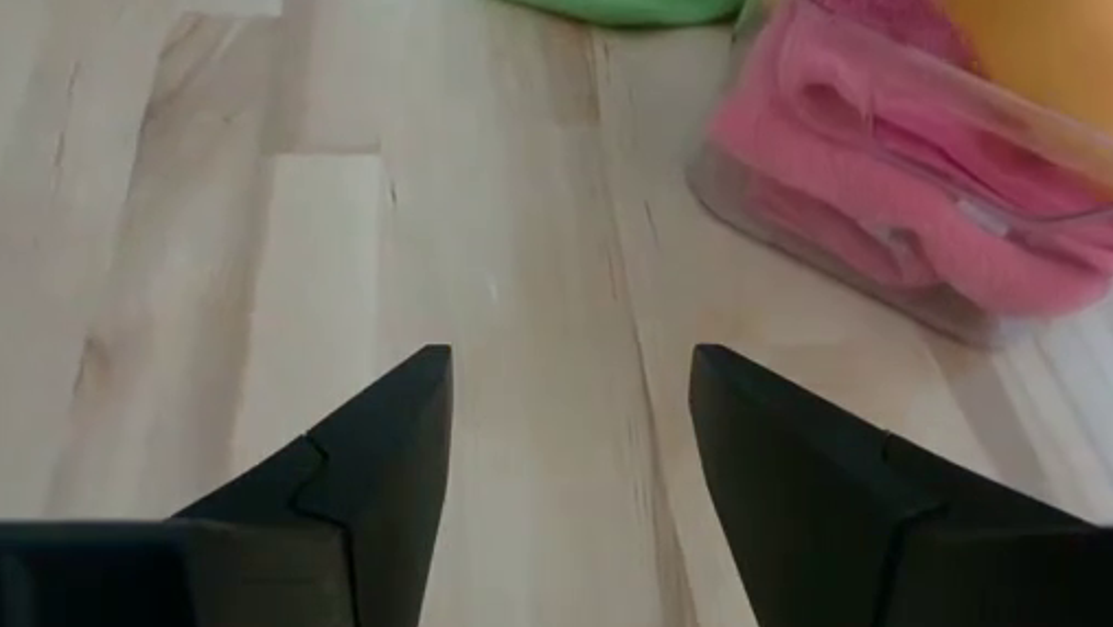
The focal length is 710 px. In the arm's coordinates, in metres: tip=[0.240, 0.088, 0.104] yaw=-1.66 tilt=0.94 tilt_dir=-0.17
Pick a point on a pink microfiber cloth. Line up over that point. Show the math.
Pink microfiber cloth: pixel (914, 187)
Spot straight below the gripper: (501, 541)
Error right in the image ≈ 0.139 m
Error up in the image ≈ 0.110 m
Image right, in the arm's axes = (cos(yaw), sin(yaw)) = (cos(-1.66), sin(-1.66)) = (-0.089, -0.996)
Image up, in the arm's axes = (-sin(yaw), cos(yaw)) = (0.996, -0.089)
Move = error right × image right + error up × image up = 0.139 × (-0.089, -0.996) + 0.110 × (0.996, -0.089) = (0.097, -0.148) m
New position = tip + move = (0.240, 0.088) + (0.097, -0.148) = (0.337, -0.060) m
Distance to move = √(0.097² + (-0.148)²) = 0.177 m
Lined up already (within 0.02 m)? 0.177 ≥ 0.02, so no
